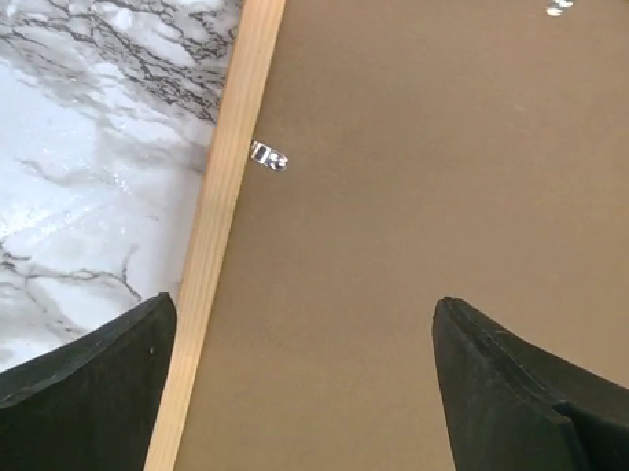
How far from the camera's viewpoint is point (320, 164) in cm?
24.0

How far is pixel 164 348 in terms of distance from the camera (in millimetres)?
138

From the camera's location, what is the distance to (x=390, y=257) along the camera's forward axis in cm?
26.2

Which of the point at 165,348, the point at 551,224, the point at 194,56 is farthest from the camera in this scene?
the point at 551,224

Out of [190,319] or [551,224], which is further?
[551,224]

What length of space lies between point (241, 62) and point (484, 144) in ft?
0.389

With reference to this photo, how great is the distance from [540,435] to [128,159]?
203 mm

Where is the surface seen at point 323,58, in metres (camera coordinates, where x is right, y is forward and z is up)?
(0.004, 0.225, 0.074)

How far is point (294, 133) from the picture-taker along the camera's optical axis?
23.3 cm

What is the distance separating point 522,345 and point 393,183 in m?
0.154

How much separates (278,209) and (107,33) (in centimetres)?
9.8

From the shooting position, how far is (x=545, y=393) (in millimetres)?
80

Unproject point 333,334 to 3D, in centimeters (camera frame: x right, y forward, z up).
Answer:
(0.9, 27.0, -5.0)

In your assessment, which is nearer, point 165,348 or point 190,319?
point 165,348

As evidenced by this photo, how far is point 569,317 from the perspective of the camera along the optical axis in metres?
0.297

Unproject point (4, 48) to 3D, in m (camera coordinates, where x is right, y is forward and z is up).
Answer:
(-0.120, 0.211, 0.072)

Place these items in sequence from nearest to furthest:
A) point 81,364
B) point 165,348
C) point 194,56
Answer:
point 81,364, point 165,348, point 194,56

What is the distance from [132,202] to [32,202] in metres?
0.041

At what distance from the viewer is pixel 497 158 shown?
257 mm

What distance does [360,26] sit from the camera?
224 millimetres

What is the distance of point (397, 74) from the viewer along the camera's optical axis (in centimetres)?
23.4

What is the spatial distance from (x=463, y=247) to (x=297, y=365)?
0.103 m
